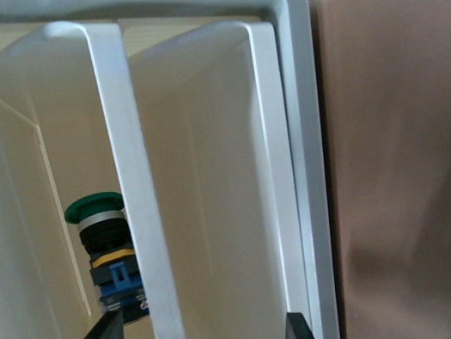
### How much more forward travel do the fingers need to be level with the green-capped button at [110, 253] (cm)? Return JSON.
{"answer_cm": 2.5}

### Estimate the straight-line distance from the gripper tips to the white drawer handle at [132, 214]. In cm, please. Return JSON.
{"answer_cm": 7.5}

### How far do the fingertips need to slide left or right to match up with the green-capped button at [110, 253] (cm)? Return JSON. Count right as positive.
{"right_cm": -5.4}

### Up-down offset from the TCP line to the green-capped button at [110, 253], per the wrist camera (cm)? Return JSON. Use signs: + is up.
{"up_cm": 3.5}

